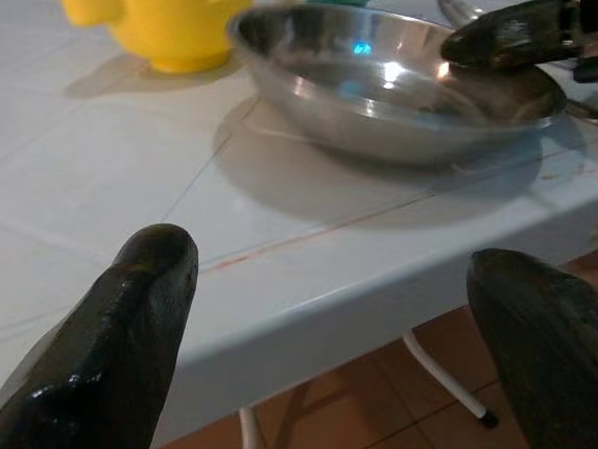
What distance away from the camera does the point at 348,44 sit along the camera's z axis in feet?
0.903

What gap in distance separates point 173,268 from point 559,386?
70 millimetres

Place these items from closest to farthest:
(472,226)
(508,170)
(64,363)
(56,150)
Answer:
(64,363) < (472,226) < (508,170) < (56,150)

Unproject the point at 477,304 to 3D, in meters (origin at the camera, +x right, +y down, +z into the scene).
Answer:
(0.040, 0.018, 0.094)

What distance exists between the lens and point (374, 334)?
0.155 meters

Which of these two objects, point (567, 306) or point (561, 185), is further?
point (561, 185)

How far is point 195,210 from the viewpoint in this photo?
178 millimetres

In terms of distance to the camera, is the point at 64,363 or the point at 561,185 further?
the point at 561,185

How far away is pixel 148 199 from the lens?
0.186m

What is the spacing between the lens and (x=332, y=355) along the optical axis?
0.151 metres

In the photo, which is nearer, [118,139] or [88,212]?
[88,212]

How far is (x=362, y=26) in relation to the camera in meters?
0.272

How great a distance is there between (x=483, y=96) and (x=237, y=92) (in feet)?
0.466

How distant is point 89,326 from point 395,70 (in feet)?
0.806

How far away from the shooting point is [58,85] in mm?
302

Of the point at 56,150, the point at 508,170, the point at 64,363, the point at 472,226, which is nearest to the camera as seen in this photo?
the point at 64,363

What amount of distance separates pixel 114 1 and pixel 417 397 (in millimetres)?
853

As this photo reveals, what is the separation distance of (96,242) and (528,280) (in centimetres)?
14.9

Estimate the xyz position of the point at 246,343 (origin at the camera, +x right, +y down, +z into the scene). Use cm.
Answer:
(-1.6, 3.7, 13.1)

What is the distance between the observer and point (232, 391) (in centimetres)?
13.9

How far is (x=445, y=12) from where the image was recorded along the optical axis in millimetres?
334

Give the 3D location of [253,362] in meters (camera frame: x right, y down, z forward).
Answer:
(-0.015, 0.044, 0.136)

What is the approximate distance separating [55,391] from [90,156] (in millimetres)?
189
